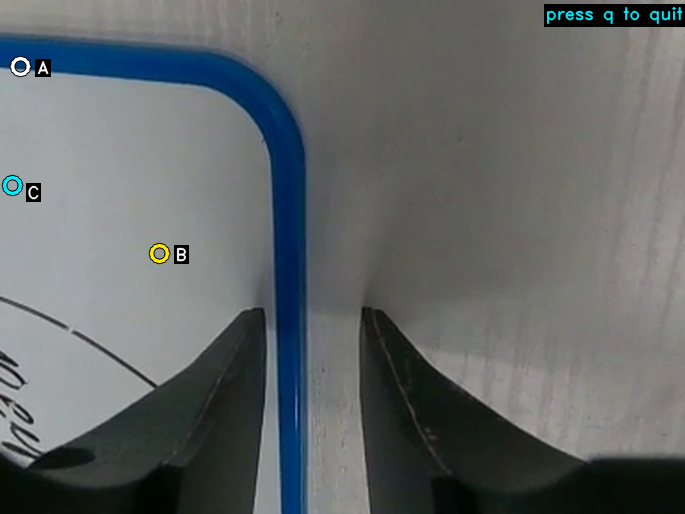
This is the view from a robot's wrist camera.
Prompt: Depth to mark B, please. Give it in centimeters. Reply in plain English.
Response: It's 15.7 centimeters away.

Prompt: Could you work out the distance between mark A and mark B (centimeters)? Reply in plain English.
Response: About 5.0 centimeters, straight-line.

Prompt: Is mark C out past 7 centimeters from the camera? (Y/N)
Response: Y

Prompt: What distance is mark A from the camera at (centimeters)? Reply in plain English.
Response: Its depth is about 14.4 centimeters.

